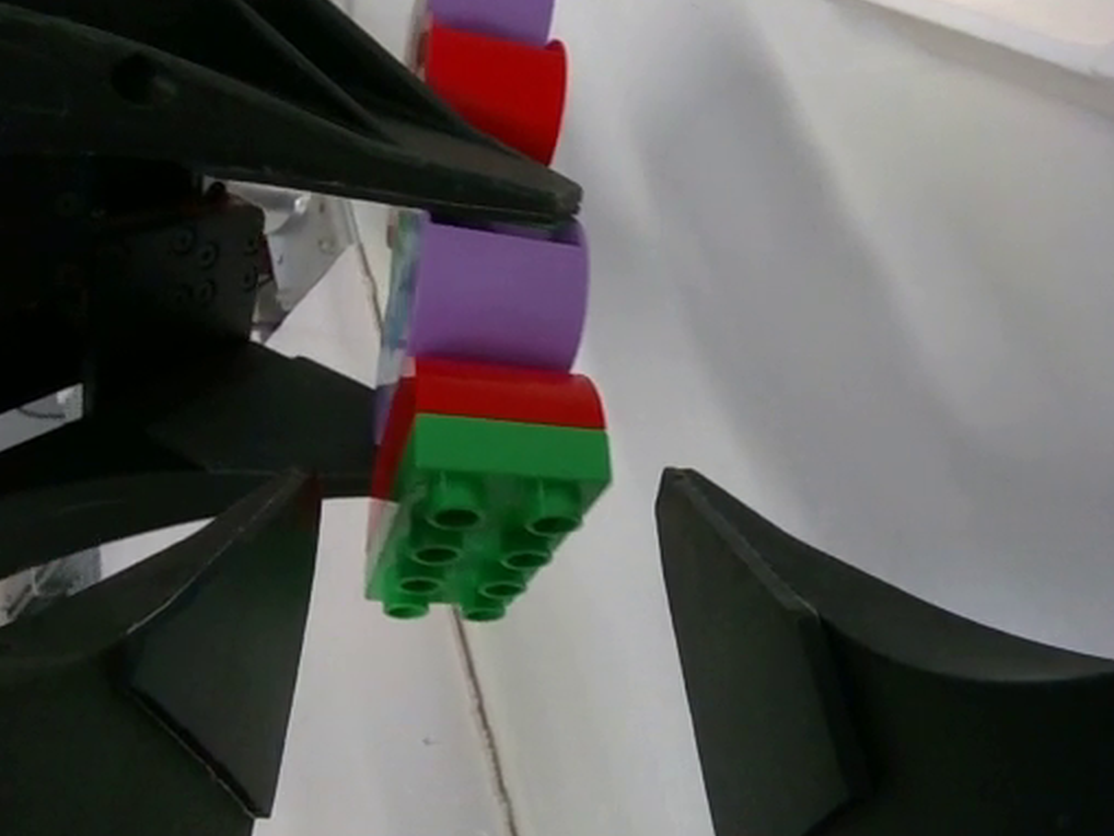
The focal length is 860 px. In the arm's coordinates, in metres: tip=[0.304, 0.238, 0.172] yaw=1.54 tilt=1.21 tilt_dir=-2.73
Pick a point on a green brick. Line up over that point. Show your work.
Green brick: at (493, 493)
Going straight down, the gripper lands at: (485, 492)
Offset right in the image ≈ 0.008 m
Offset up in the image ≈ -0.001 m
Image right, in the arm's axes = (cos(yaw), sin(yaw)) = (cos(1.54), sin(1.54)) = (0.031, 1.000)
Image up, in the arm's axes = (-sin(yaw), cos(yaw)) = (-1.000, 0.031)
Move = offset right · image right + offset up · image up = 0.008 · (0.031, 1.000) + (-0.001) · (-1.000, 0.031) = (0.001, 0.008) m
Goal = tip + move = (0.304, 0.238) + (0.001, 0.008) = (0.305, 0.246) m
Distance to move = √(0.001² + 0.008²) = 0.008 m
Lined up to begin with (within 0.02 m)? 0.008 < 0.02, so yes
